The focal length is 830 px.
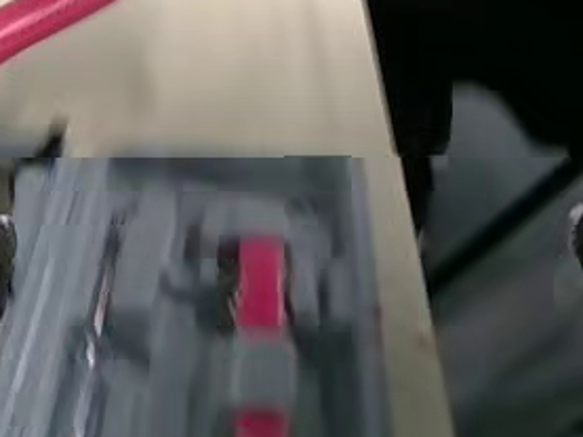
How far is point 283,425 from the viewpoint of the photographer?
26.7 cm

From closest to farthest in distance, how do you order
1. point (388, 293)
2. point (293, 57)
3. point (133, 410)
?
point (133, 410)
point (388, 293)
point (293, 57)

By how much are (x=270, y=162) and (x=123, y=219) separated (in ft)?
0.234

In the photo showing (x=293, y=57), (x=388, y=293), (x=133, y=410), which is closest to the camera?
(x=133, y=410)

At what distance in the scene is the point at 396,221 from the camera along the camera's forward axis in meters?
0.363

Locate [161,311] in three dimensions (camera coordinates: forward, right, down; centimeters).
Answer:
(30.0, -4.7, 3.4)

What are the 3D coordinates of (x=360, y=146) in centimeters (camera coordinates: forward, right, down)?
(39.9, 3.3, -3.5)

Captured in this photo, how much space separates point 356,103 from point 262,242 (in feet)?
0.432

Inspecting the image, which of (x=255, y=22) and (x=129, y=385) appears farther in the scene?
(x=255, y=22)

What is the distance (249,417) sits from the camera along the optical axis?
26.7 cm

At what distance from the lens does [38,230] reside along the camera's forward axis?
1.014ft

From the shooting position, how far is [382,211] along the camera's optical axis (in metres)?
0.367

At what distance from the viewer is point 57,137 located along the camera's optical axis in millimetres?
360

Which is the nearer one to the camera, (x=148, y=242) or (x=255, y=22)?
(x=148, y=242)

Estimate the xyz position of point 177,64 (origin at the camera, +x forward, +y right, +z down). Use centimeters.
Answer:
(43.1, -6.0, -8.2)

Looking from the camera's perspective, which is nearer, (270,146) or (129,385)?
(129,385)

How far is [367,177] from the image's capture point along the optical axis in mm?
381

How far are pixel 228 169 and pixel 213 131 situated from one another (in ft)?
0.128

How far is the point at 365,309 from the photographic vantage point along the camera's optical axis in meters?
0.306

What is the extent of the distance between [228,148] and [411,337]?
0.113 m

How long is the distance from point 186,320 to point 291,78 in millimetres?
179

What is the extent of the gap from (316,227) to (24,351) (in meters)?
0.129

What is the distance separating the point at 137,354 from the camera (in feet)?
0.936
